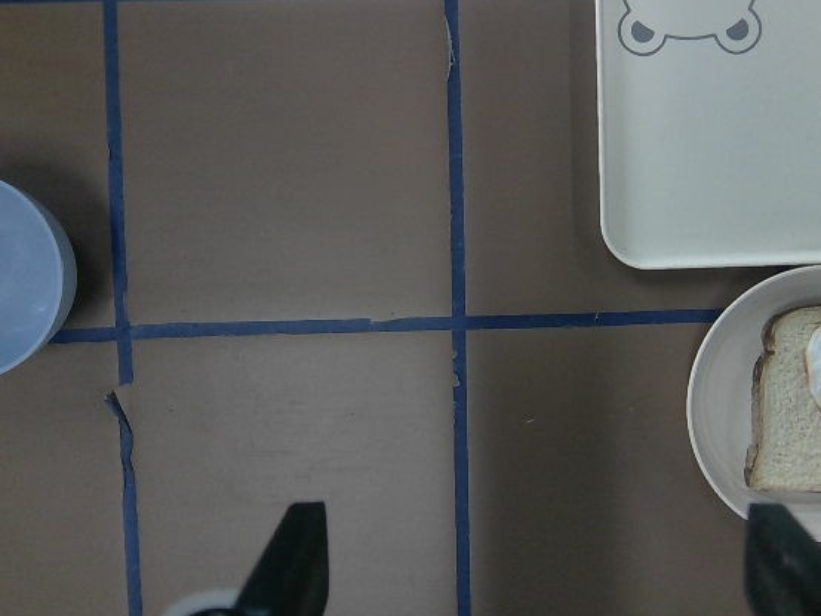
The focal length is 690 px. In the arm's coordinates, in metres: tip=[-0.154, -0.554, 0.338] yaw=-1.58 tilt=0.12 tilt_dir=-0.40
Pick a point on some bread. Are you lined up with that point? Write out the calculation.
Bread: pixel (798, 452)
Where the gripper would land: (478, 352)
Error right in the picture ≈ 0.227 m
Error up in the picture ≈ -0.076 m
Picture right, in the arm's axes = (cos(yaw), sin(yaw)) = (cos(-1.58), sin(-1.58)) = (-0.009, -1.000)
Picture up, in the arm's axes = (-sin(yaw), cos(yaw)) = (1.000, -0.009)
Move = error right × picture right + error up × picture up = 0.227 × (-0.009, -1.000) + (-0.076) × (1.000, -0.009) = (-0.078, -0.226) m
New position = tip + move = (-0.154, -0.554) + (-0.078, -0.226) = (-0.232, -0.780) m
Distance to move = √((-0.078)² + (-0.226)²) = 0.239 m
Lined up (within 0.02 m)? 0.239 ≥ 0.02, so no
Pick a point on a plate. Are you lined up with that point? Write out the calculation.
Plate: pixel (719, 382)
Where the gripper would land: (478, 352)
Error right in the picture ≈ 0.176 m
Error up in the picture ≈ -0.026 m
Picture right, in the arm's axes = (cos(yaw), sin(yaw)) = (cos(-1.58), sin(-1.58)) = (-0.009, -1.000)
Picture up, in the arm's axes = (-sin(yaw), cos(yaw)) = (1.000, -0.009)
Move = error right × picture right + error up × picture up = 0.176 × (-0.009, -1.000) + (-0.026) × (1.000, -0.009) = (-0.028, -0.176) m
New position = tip + move = (-0.154, -0.554) + (-0.028, -0.176) = (-0.182, -0.730) m
Distance to move = √((-0.028)² + (-0.176)²) = 0.178 m
Lined up (within 0.02 m)? 0.178 ≥ 0.02, so no
